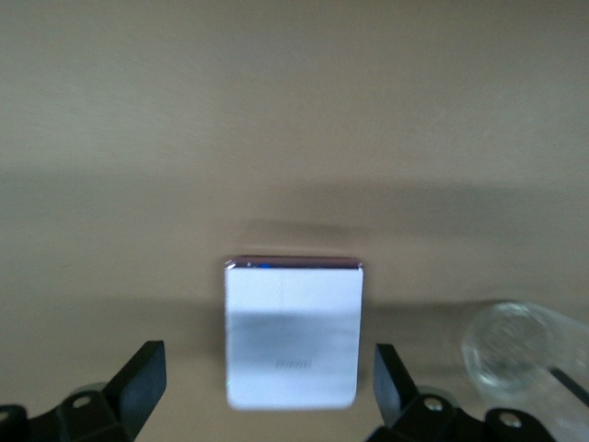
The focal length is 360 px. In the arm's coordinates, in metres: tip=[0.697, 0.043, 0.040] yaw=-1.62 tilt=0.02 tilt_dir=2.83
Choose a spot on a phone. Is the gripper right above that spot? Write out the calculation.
Phone: at (293, 308)
Going straight down, the gripper lands at: (277, 320)
Gap right in the image: about 0.009 m
Gap up in the image: about 0.007 m
Image right, in the arm's axes = (cos(yaw), sin(yaw)) = (cos(-1.62), sin(-1.62)) = (-0.049, -0.999)
Image up, in the arm's axes = (-sin(yaw), cos(yaw)) = (0.999, -0.049)
Move = gap right * image right + gap up * image up = 0.009 * (-0.049, -0.999) + 0.007 * (0.999, -0.049) = (0.007, -0.009) m
New position = tip + move = (0.697, 0.043) + (0.007, -0.009) = (0.704, 0.034) m
Distance to move = sqrt(0.007^2 + (-0.009)^2) = 0.011 m
Lined up (within 0.02 m)? 0.011 < 0.02, so yes
